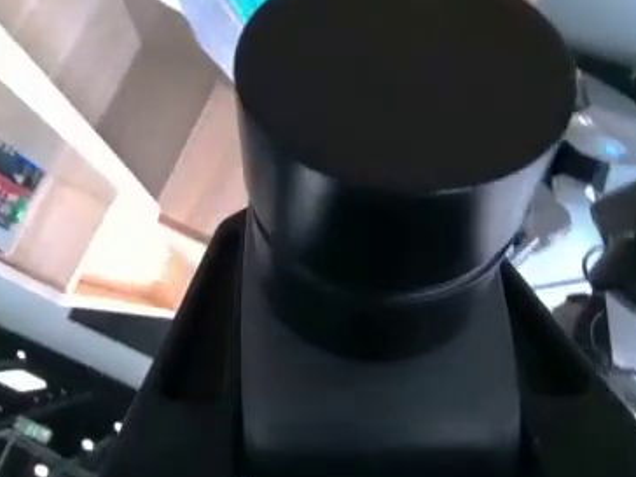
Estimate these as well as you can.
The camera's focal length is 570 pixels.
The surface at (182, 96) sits 94.0cm from the camera.
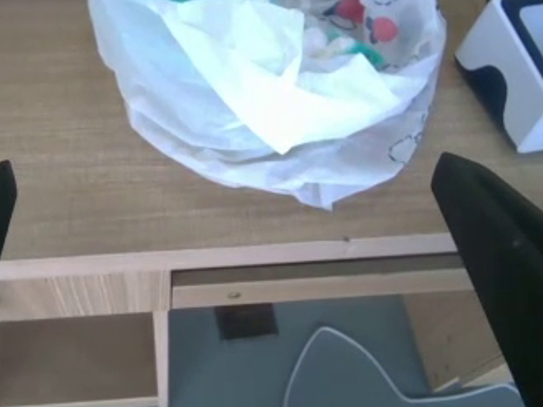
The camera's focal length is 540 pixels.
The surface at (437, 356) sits 107.1cm from the camera.
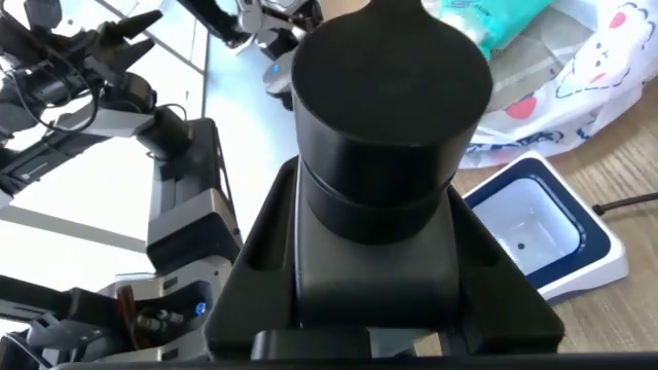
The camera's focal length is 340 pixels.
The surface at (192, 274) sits 48.7cm from the camera.
